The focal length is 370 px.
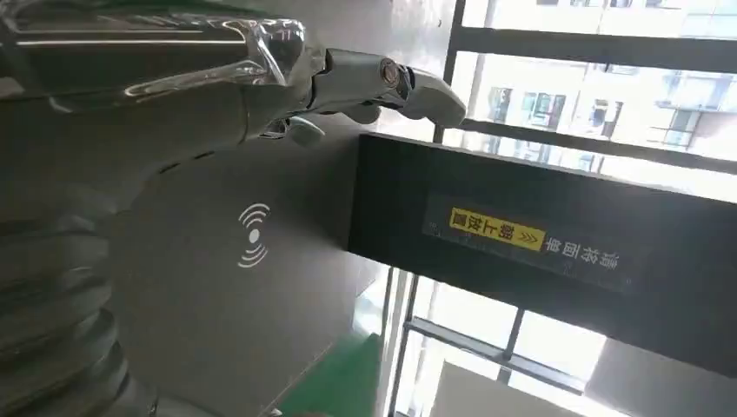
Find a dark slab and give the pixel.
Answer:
[539, 243]

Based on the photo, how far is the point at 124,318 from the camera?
0.690 feet

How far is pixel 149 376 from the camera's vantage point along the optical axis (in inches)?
9.32
